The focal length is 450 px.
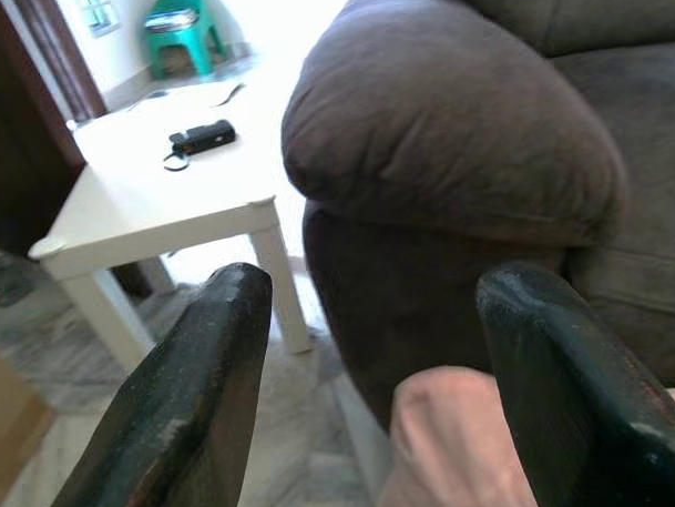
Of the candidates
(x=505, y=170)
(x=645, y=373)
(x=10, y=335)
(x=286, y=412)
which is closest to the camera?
(x=645, y=373)

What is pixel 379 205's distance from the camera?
30.5cm

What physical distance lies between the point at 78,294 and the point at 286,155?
53.0cm

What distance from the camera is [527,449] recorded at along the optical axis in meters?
0.082

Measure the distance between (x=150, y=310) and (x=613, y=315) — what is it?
3.006 ft

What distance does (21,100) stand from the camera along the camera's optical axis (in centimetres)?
79.9

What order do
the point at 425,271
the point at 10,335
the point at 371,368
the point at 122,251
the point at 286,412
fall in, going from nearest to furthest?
the point at 425,271
the point at 371,368
the point at 122,251
the point at 286,412
the point at 10,335

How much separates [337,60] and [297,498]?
0.607 meters

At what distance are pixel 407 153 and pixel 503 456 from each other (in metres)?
0.257

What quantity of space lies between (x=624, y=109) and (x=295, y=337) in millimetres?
624

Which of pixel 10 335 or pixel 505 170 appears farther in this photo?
pixel 10 335

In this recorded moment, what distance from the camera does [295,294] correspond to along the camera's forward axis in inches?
30.75

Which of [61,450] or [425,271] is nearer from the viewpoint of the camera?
[425,271]

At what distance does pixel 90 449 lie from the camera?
5.8 cm

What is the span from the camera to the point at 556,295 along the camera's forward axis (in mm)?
77

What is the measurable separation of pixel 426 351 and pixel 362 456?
346 millimetres

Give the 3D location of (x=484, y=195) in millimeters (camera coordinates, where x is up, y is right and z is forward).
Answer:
(38, 95, 289)

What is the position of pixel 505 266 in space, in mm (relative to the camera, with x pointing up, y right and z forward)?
(-3, 36, 96)

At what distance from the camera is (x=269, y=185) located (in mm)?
676

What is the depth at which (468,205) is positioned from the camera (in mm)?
294

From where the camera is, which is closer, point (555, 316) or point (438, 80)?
point (555, 316)

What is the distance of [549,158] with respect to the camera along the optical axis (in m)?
0.283

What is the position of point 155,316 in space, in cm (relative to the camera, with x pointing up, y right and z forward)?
(-13.8, -39.9, 98.8)
